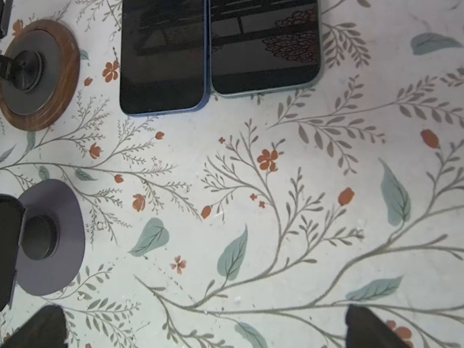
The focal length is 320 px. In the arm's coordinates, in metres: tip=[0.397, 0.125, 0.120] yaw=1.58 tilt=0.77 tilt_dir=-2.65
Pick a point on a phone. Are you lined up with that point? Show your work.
Phone: pixel (165, 71)
Where the gripper would land if it went straight down: (276, 265)
Gap right in the picture: about -0.070 m
Gap up in the picture: about 0.120 m
Picture right, in the arm's axes = (cos(yaw), sin(yaw)) = (cos(1.58), sin(1.58)) = (-0.009, 1.000)
Picture up, in the arm's axes = (-sin(yaw), cos(yaw)) = (-1.000, -0.009)
Move = gap right * picture right + gap up * picture up = -0.070 * (-0.009, 1.000) + 0.120 * (-1.000, -0.009) = (-0.119, -0.071) m
Target = tip + move = (0.397, 0.125) + (-0.119, -0.071) = (0.278, 0.054) m
Distance to move = sqrt((-0.119)^2 + (-0.071)^2) = 0.139 m
Lined up (within 0.02 m)? 0.139 >= 0.02, so no
